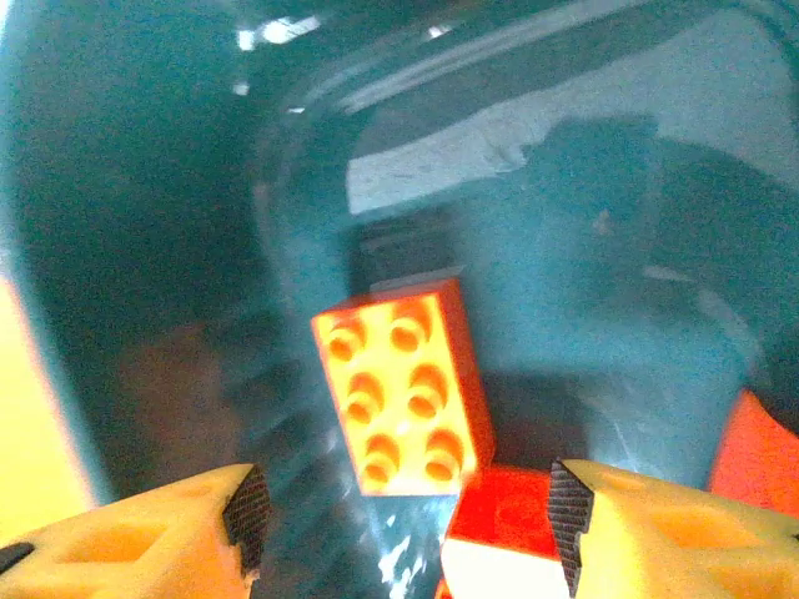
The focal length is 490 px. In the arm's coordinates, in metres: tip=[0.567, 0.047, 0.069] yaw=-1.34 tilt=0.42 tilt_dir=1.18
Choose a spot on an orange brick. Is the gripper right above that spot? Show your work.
Orange brick: at (402, 387)
Where the gripper would land: (436, 440)
Gap right in the image ≈ -0.008 m
Gap up in the image ≈ 0.011 m
Image right, in the arm's axes = (cos(yaw), sin(yaw)) = (cos(-1.34), sin(-1.34)) = (0.229, -0.973)
Image up, in the arm's axes = (-sin(yaw), cos(yaw)) = (0.973, 0.229)
Move = gap right × image right + gap up × image up = -0.008 × (0.229, -0.973) + 0.011 × (0.973, 0.229) = (0.009, 0.010) m
Target = tip + move = (0.567, 0.047) + (0.009, 0.010) = (0.576, 0.057) m
Distance to move = √(0.009² + 0.010²) = 0.013 m
Lined up (within 0.02 m)? 0.013 < 0.02, so yes
